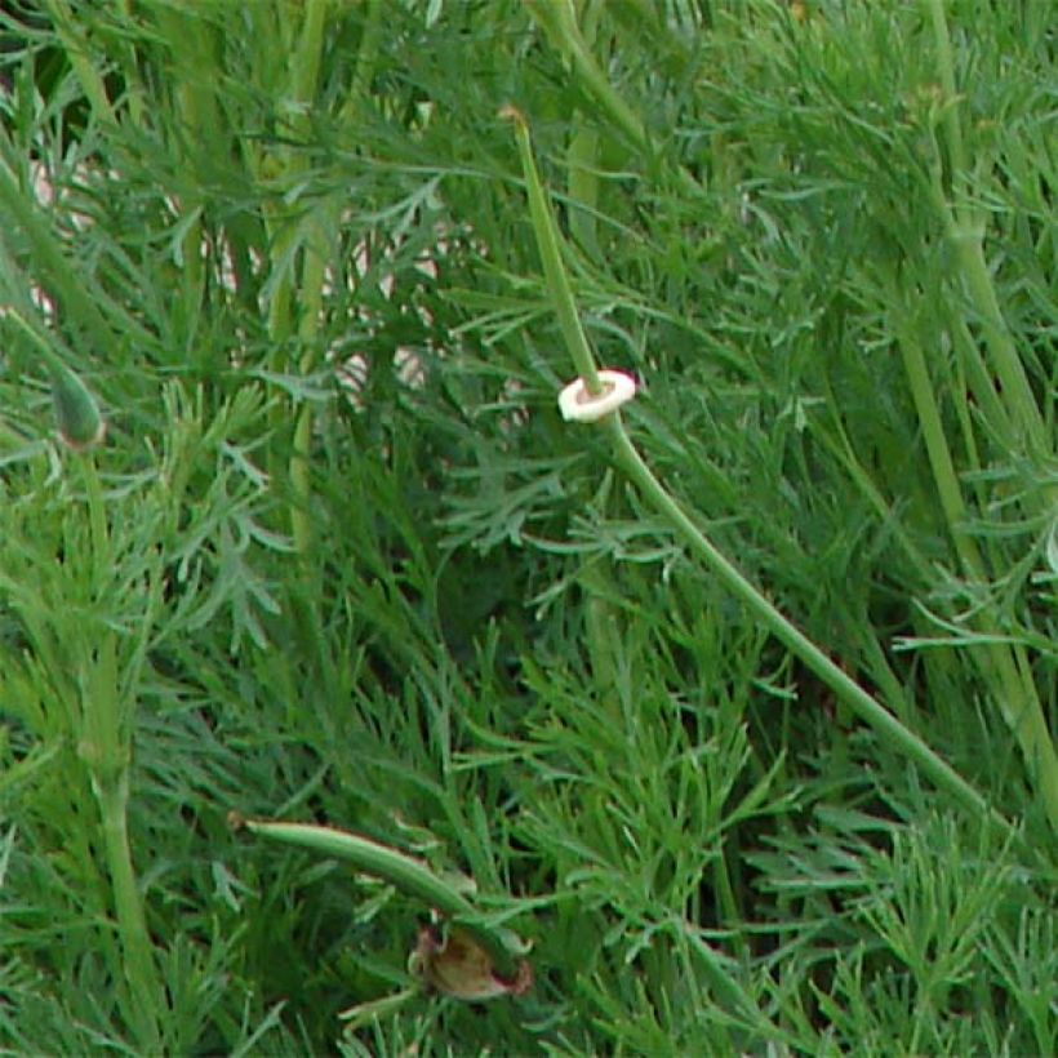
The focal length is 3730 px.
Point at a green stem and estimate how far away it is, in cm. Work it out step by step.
Position in the image: (703, 542)
Edge pixels: (507, 109), (1003, 826)
Size in the image = sqrt((1003 - 507)^2 + (826 - 109)^2) = 872 px
Real size: about 16.5 cm
Depth = focal length * real size / size in the image = 3730 * 16.5 / 872 = 70.6 cm
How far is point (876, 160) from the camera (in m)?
0.746
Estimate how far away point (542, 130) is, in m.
0.788
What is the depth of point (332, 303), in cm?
81.8
